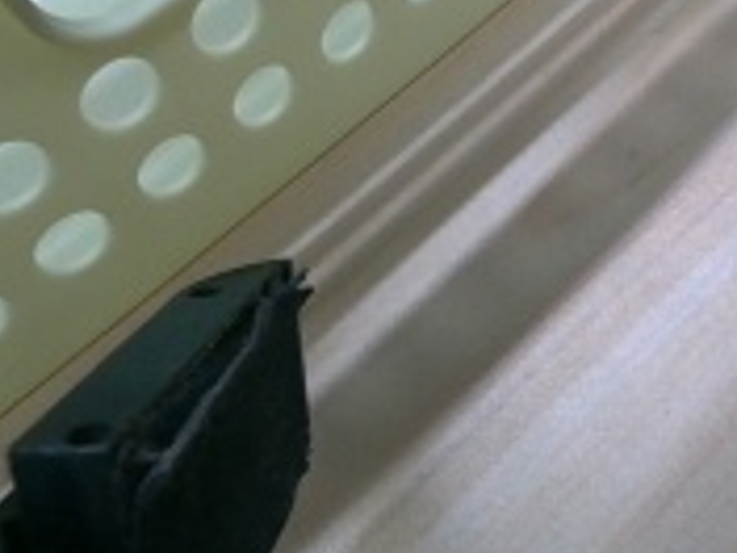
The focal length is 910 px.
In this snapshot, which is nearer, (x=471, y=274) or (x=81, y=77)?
(x=81, y=77)

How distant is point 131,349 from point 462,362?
56mm

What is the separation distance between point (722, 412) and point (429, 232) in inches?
1.98

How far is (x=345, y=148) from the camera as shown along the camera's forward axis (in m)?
0.147

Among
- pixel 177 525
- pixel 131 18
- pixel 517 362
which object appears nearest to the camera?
pixel 177 525

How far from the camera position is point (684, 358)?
120mm

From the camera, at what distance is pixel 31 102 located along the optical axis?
0.102 m

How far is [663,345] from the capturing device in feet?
0.399

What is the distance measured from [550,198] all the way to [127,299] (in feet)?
0.199

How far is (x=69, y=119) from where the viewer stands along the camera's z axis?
10.7 cm

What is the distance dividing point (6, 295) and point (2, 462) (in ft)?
0.078

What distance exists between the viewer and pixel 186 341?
3.28 inches

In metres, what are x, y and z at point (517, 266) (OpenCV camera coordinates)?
(0.022, -0.002, 0.132)

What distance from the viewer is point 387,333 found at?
0.433ft

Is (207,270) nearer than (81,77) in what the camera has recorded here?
No

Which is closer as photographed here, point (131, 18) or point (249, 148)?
point (131, 18)

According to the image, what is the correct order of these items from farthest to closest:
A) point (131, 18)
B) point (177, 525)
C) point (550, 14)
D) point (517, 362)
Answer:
1. point (550, 14)
2. point (517, 362)
3. point (131, 18)
4. point (177, 525)

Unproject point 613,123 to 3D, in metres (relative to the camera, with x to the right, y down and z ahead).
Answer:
(0.039, -0.024, 0.139)

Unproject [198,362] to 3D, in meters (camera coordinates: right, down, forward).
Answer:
(-0.013, 0.007, 0.081)

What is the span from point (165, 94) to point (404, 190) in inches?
1.64

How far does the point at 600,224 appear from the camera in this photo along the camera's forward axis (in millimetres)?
132

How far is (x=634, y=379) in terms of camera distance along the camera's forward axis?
120 mm
